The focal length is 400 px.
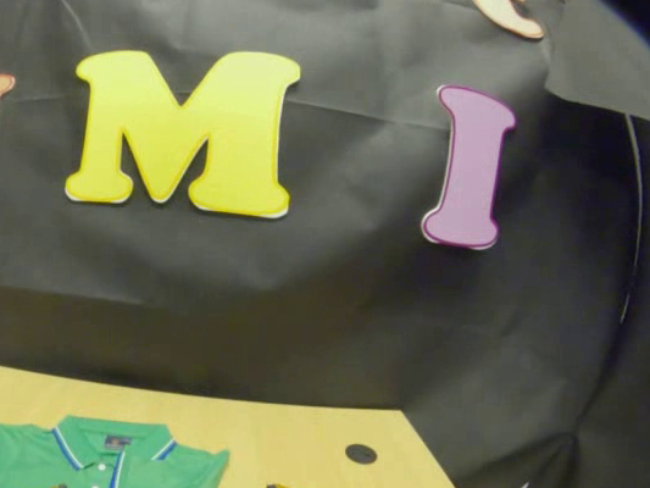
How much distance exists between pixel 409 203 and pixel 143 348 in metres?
0.52

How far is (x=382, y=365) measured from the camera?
68.4 cm

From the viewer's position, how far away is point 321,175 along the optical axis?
60.7 cm

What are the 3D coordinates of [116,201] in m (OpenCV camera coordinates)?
(-0.308, -0.084, 0.532)

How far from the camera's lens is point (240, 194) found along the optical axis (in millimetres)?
580

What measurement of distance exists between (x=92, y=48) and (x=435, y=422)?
39.59 inches

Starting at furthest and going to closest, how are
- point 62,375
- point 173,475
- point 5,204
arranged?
point 62,375, point 5,204, point 173,475

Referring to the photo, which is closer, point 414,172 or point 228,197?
point 228,197

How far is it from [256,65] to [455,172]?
374 millimetres

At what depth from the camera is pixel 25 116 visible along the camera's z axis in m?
0.48

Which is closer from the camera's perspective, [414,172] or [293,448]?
[293,448]

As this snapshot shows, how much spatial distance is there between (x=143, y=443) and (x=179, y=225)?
368mm

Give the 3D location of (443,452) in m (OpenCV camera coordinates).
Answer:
(0.285, 0.439, 0.673)

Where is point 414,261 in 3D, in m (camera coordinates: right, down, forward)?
(0.154, 0.027, 0.658)

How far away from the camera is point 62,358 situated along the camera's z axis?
0.52 metres

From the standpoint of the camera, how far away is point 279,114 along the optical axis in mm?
588

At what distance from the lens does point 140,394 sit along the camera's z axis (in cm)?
54.1

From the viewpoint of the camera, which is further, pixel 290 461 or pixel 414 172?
pixel 414 172

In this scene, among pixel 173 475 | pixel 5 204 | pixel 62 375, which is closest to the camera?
pixel 173 475

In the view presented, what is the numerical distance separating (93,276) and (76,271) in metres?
0.03

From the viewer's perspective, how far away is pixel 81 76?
50.4 centimetres

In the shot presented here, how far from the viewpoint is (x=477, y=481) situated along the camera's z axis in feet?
2.10

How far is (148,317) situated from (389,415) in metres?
0.50
